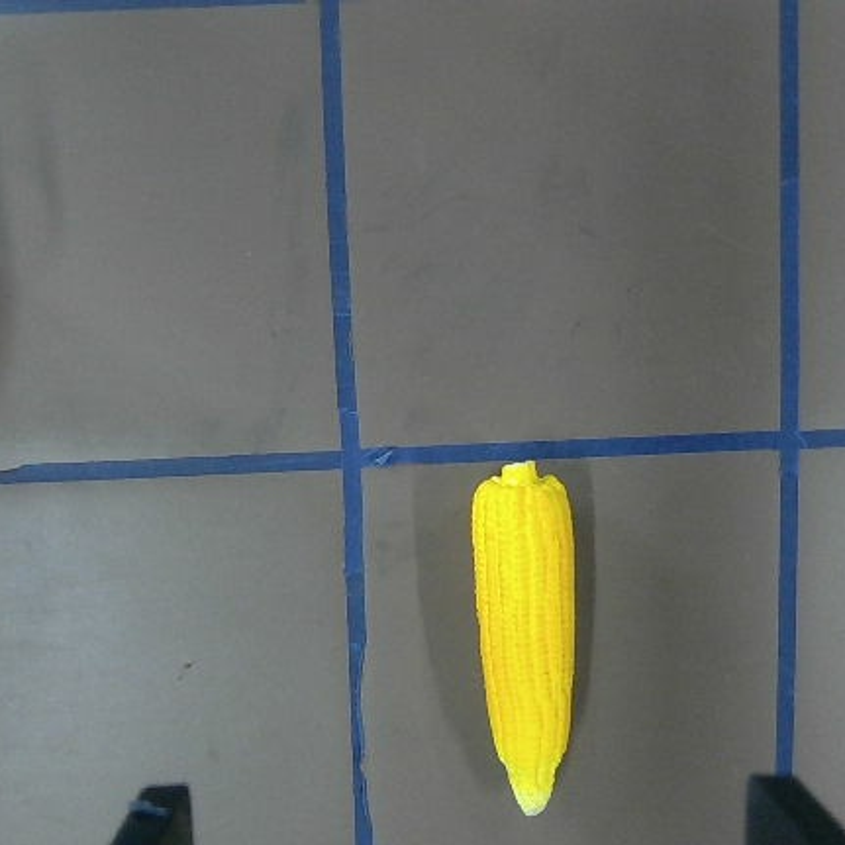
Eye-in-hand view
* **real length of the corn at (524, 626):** 18.8 cm
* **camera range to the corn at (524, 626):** 45.4 cm
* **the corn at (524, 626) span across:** 5.0 cm
